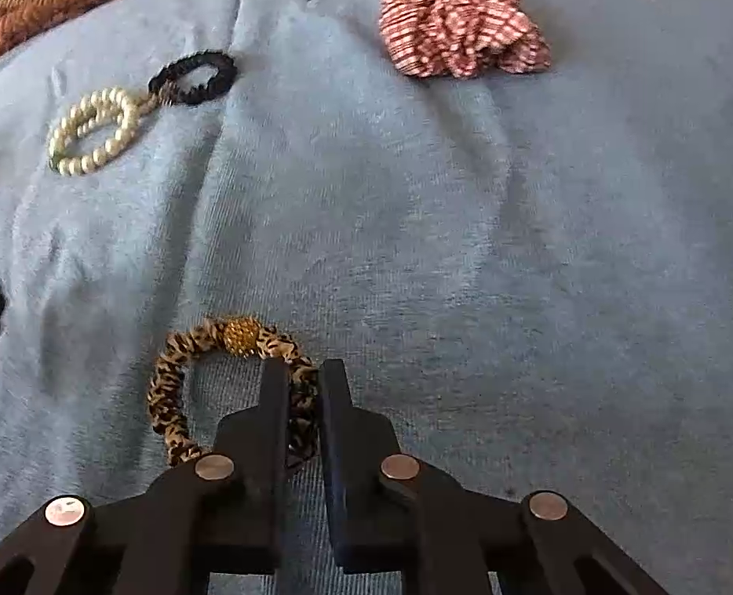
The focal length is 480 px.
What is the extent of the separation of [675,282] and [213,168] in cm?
19.8

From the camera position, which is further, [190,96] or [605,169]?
[190,96]

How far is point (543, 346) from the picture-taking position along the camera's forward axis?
137 millimetres

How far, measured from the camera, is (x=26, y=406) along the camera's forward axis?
6.09 inches

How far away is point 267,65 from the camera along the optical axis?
0.822 ft

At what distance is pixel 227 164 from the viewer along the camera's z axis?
210mm

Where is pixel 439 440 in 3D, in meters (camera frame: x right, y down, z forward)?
(0.021, 0.040, 0.129)

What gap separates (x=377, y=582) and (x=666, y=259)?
13.3cm

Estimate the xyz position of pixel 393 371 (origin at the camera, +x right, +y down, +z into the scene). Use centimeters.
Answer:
(0.8, 2.2, 14.3)

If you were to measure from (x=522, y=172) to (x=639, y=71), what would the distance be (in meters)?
0.100

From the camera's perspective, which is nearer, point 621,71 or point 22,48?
point 621,71

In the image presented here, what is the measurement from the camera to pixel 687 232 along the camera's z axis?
5.69 inches

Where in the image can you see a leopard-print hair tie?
(179, 379)

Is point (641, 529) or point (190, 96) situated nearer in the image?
point (641, 529)

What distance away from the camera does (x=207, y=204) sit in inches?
7.81

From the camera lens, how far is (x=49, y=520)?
55 mm

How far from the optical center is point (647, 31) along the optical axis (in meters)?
0.206

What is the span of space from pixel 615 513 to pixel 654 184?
118mm
